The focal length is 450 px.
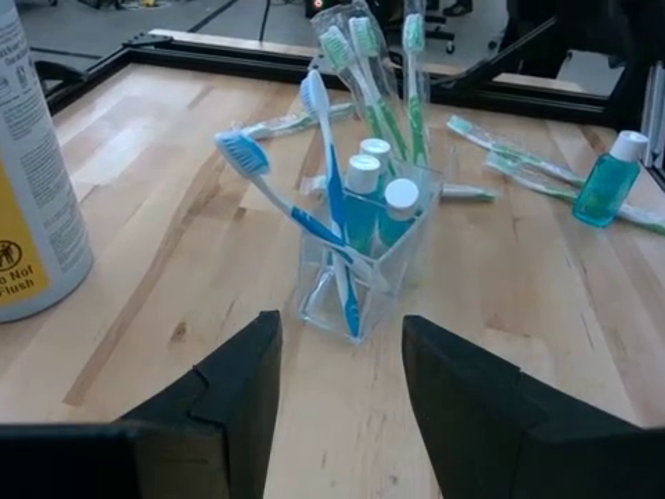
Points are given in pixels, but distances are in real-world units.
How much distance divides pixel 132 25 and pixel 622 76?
3.781m

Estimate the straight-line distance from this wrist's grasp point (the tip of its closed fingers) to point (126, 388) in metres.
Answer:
0.215

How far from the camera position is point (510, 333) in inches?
13.37

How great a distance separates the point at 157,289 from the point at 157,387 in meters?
0.087

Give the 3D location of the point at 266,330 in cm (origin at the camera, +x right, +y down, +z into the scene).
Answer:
(-1.4, 1.7, 9.5)

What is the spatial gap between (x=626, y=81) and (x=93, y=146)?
681 millimetres

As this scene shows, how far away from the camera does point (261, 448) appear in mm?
83

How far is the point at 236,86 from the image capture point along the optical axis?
0.647m

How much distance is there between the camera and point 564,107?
2.148 ft

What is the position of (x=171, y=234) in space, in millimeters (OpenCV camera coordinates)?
(-141, -13, 382)

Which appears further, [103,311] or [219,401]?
[103,311]

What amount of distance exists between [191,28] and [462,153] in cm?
350.8

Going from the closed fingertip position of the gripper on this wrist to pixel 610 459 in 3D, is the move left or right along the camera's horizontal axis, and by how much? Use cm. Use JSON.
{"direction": "right", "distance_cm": 2.5}

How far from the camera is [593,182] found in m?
0.448

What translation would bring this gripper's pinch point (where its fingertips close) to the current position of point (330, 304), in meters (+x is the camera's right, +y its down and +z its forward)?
(-0.005, 0.021, 0.232)

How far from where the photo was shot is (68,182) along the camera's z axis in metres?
0.298

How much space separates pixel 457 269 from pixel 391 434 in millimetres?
168

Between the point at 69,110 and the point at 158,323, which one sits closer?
the point at 158,323

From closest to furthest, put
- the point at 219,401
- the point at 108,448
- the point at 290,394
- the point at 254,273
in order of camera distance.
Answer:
1. the point at 108,448
2. the point at 219,401
3. the point at 290,394
4. the point at 254,273

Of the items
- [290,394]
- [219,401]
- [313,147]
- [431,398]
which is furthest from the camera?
[313,147]

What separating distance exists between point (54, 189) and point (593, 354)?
0.389 m

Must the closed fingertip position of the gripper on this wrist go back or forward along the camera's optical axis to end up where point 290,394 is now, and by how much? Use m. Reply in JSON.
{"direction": "forward", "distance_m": 0.170}

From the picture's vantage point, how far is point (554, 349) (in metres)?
0.333

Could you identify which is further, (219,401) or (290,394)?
(290,394)

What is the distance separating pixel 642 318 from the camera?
367 millimetres

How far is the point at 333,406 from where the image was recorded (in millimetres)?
278

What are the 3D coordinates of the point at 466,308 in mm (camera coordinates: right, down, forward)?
(103, 46, 355)
